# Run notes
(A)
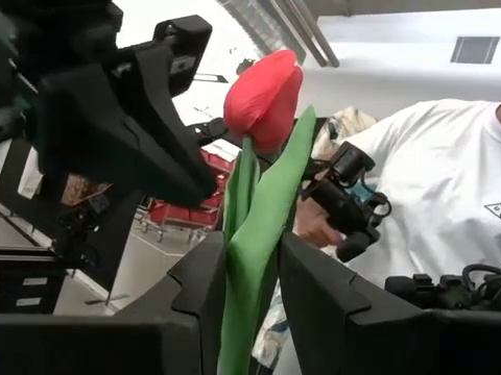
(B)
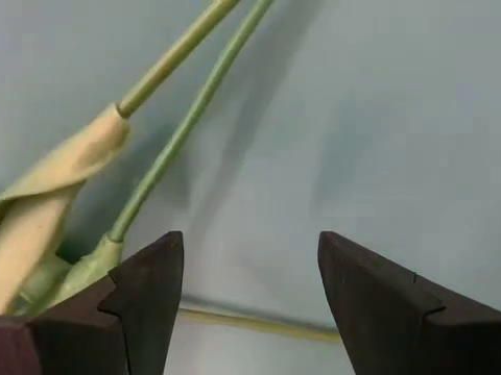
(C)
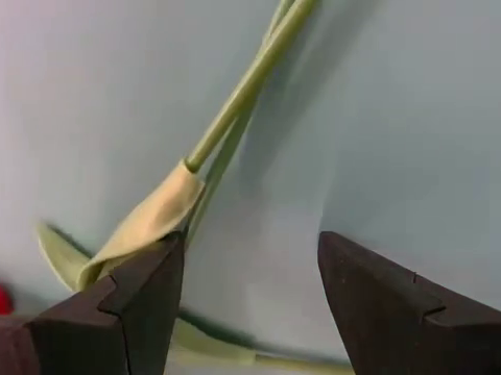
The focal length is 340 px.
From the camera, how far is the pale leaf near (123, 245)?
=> 0.1 m
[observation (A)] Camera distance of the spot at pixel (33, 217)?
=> 3.2 m
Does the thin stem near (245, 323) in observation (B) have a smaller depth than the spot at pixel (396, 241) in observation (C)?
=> nope
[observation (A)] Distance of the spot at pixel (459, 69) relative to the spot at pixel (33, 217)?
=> 4.2 m
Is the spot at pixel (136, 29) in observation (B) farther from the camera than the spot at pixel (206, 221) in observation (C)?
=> nope
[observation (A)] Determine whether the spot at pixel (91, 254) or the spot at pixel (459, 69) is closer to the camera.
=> the spot at pixel (91, 254)
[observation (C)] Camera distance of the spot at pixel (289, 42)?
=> 0.1 m
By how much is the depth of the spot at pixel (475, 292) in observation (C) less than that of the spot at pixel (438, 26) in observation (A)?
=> 3.0 m
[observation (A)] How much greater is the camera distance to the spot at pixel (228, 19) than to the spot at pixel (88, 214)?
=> 2.8 m
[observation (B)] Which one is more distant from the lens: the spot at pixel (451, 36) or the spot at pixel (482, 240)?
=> the spot at pixel (482, 240)
